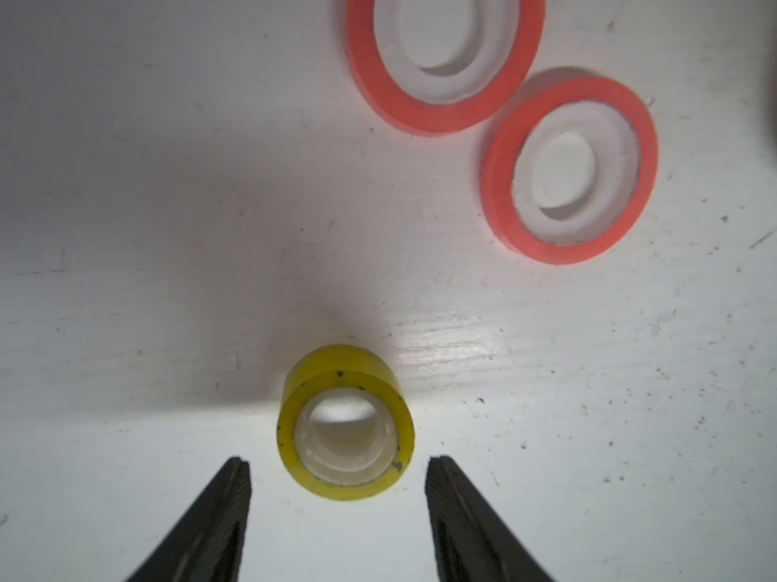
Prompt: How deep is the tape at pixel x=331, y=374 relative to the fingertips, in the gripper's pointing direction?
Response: 1.5 centimetres.

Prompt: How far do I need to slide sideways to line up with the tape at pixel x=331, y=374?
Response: Left 0.3 centimetres.

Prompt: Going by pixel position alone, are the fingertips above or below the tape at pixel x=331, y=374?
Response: Below.

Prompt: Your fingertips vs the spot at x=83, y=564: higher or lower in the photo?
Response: Higher.

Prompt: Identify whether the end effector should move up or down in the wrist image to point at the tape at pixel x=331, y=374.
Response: Up.

